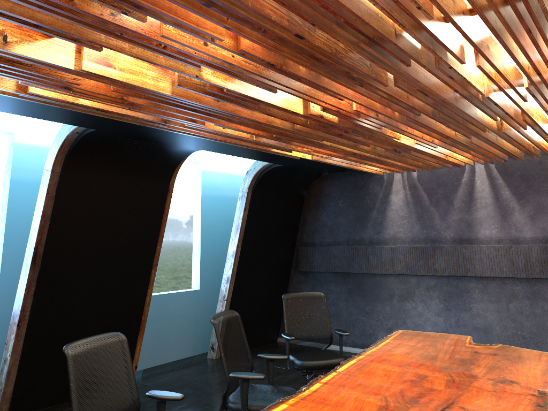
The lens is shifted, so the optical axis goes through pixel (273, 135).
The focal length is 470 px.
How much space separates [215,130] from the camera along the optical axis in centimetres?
458

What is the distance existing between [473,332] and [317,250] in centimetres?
288

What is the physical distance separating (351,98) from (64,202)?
3.59m

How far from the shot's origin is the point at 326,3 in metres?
2.18

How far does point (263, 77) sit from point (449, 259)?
17.7 feet

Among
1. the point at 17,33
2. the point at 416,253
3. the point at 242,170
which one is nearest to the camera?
the point at 17,33

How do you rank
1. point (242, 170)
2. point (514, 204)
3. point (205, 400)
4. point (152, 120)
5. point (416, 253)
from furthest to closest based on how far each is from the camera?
point (242, 170) → point (416, 253) → point (514, 204) → point (205, 400) → point (152, 120)

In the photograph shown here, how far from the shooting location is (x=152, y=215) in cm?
630

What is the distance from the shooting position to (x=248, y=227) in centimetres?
782

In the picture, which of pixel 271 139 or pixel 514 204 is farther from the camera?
pixel 514 204

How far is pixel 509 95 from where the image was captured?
11.9 ft

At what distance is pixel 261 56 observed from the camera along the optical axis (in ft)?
9.12

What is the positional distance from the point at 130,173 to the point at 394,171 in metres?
4.15

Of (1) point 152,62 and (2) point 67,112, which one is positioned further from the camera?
(2) point 67,112

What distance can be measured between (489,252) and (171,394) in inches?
206

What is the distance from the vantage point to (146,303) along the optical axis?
21.0ft

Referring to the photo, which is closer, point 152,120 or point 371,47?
point 371,47

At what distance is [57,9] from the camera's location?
7.12ft

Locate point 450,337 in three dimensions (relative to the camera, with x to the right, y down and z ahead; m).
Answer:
(1.88, 2.16, 5.00)

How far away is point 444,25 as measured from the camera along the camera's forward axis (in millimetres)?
2717

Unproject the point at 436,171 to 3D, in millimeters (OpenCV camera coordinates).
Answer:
(2616, 585, 7533)

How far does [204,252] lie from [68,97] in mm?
5387

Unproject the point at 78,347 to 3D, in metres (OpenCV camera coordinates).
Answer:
(-1.28, 1.39, 3.08)
